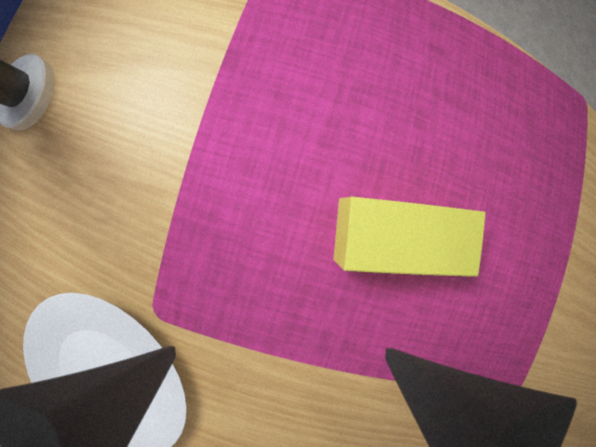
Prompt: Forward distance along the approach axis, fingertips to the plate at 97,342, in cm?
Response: 15.8 centimeters.

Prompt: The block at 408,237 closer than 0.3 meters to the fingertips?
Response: Yes.

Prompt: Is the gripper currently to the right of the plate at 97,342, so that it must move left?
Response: Yes.

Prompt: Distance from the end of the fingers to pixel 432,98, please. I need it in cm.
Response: 28.1 centimeters.

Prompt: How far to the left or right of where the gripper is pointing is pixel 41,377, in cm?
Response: Left: 28.8 centimeters.

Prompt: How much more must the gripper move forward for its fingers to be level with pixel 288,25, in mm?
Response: 150 millimeters.

